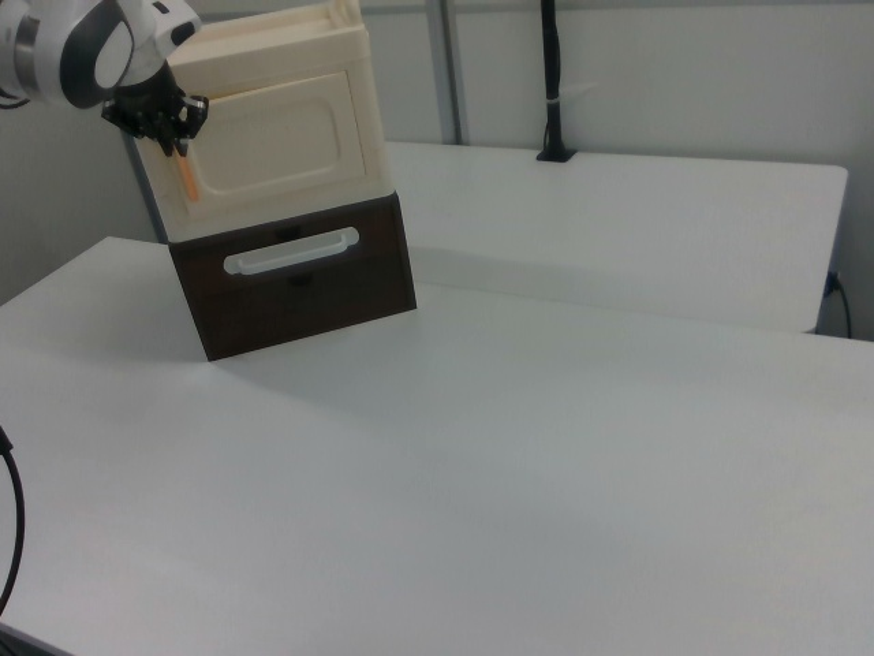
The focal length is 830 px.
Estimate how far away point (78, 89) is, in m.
0.800
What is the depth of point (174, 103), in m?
1.010
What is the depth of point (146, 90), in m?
0.956
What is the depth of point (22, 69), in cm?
78.7
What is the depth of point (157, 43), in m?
0.915
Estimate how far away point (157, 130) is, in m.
1.064
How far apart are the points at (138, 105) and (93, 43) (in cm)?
18.4
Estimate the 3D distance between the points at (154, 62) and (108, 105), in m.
0.142
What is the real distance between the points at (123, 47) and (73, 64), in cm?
6.4
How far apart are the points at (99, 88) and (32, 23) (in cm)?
7.8
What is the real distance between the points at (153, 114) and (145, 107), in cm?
5.2
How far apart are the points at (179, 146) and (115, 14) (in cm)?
28.8
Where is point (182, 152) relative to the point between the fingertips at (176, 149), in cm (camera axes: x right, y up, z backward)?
1.2, -0.7, 1.4
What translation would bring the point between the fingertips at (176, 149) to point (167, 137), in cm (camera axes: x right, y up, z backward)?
-0.6, 1.2, 2.1
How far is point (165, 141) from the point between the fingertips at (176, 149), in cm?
2.8
